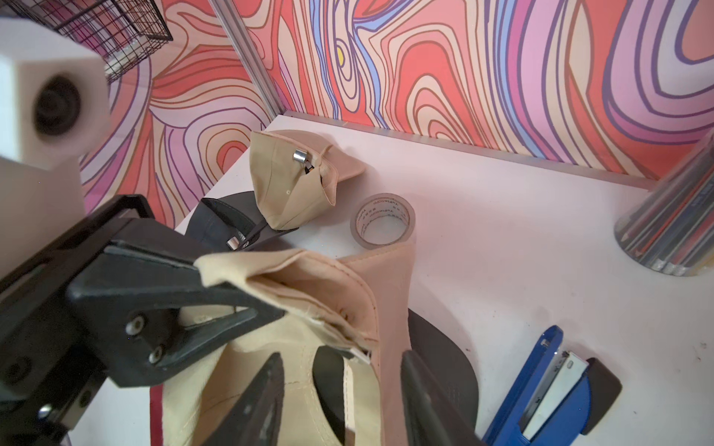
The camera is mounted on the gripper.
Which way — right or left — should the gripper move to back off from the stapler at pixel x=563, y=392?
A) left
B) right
A
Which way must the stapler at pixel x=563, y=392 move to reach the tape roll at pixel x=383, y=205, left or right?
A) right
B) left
B
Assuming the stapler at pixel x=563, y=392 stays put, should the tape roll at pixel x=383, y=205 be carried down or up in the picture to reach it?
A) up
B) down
B
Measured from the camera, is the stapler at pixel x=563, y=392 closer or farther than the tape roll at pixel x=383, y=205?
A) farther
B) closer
B
